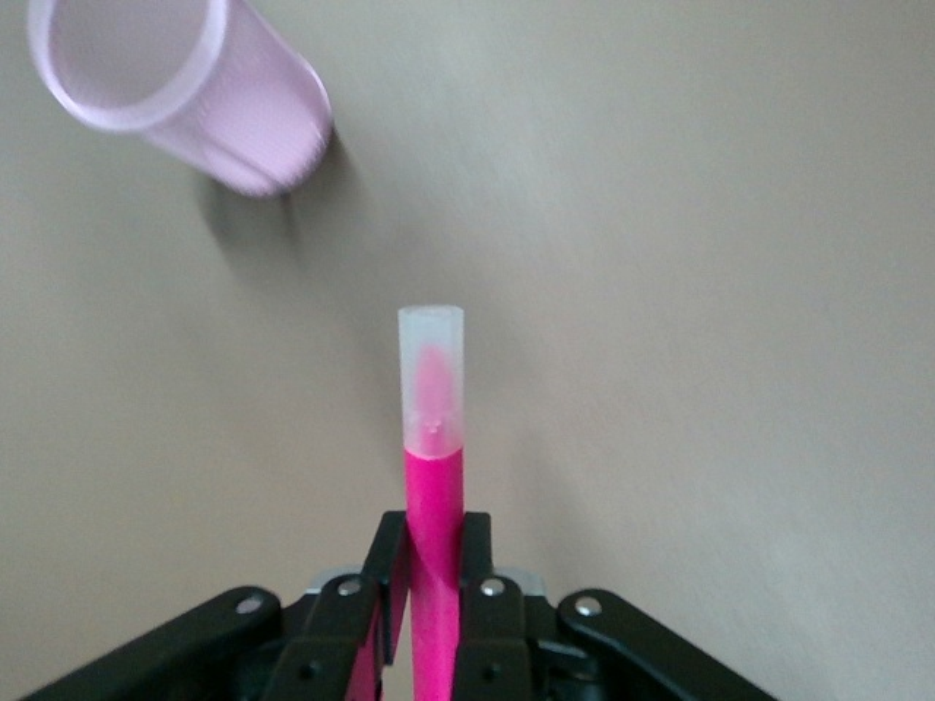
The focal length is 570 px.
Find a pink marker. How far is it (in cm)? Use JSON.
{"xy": [430, 329], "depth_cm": 13.0}
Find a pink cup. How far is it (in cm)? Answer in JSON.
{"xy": [196, 76], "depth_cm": 22.1}
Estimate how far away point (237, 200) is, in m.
0.322
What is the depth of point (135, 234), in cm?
33.6
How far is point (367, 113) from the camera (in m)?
0.306
